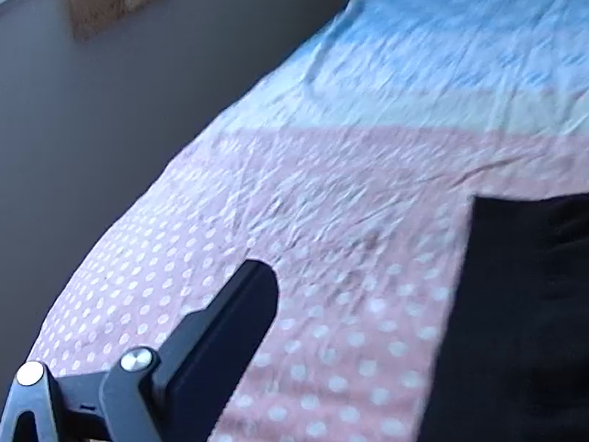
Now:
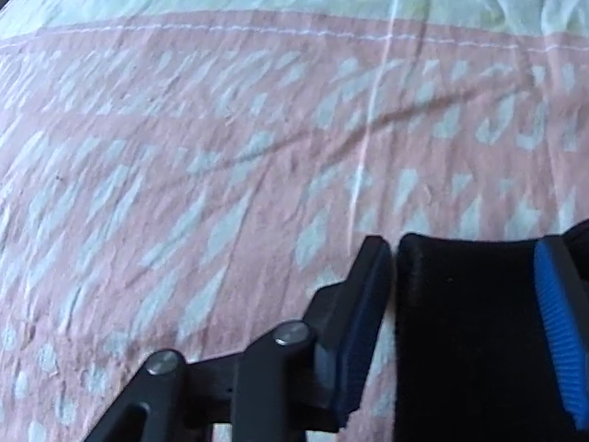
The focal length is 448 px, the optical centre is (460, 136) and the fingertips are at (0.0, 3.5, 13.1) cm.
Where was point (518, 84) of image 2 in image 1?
[541, 155]
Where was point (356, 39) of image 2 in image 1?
[470, 139]
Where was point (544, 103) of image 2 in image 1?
[552, 162]
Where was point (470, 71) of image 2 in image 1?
[520, 150]
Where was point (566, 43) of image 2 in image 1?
[571, 137]
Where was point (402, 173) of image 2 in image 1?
[484, 187]
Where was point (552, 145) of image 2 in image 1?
[552, 178]
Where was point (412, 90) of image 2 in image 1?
[492, 158]
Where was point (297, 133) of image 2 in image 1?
[441, 174]
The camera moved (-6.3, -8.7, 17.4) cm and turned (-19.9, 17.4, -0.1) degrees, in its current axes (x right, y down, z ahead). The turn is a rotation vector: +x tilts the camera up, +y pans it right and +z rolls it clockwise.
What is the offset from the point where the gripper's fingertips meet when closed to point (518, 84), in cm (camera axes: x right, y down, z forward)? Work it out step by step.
Match in image 1: (541, 155)
Lens distortion: small
With the camera's turn undone = (541, 155) rotated by (19.9, -17.4, 0.1) degrees = (403, -6)
Shift in x = 403 - 518 = -115 px
Pixels from centre = 403 - 460 = -57 px
Depth = (focal length * move right - pixels from centre * move ahead) / shift = (448 * (-6.3) - (-57) * 17.4) / (-115) = (-2822.4 - (-991.8)) / (-115) = -1830.6 / (-115) = 15.9 cm
Right of the camera = (x - centre x) * depth / focal length = (518 - 460) * 15.9 / 448 = 2.1 cm
Down from the camera = (y - centre y) * depth / focal length = (84 - 136) * 15.9 / 448 = -1.8 cm
Offset = (right, down, depth) - fingertips = (2.1, -1.8, 15.9) - (0.0, 3.5, 13.1) = (2.1, -5.3, 2.8) cm
Between the fingers? no
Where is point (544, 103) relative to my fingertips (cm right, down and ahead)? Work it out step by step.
Match in image 1: (552, 162)
Lens distortion: small
With the camera's turn undone = (552, 162) rotated by (19.9, -17.4, 0.1) degrees = (414, 2)
Shift in x = 414 - 544 = -130 px
Pixels from centre = 414 - 460 = -46 px
Depth = (focal length * move right - pixels from centre * move ahead) / shift = (448 * (-6.3) - (-46) * 17.4) / (-130) = (-2822.4 - (-800.4)) / (-130) = -2022 / (-130) = 15.6 cm
Right of the camera = (x - centre x) * depth / focal length = (544 - 460) * 15.6 / 448 = 2.9 cm
Down from the camera = (y - centre y) * depth / focal length = (103 - 136) * 15.6 / 448 = -1.1 cm
Offset = (right, down, depth) - fingertips = (2.9, -1.1, 15.6) - (0.0, 3.5, 13.1) = (2.9, -4.6, 2.5) cm
Between the fingers? no
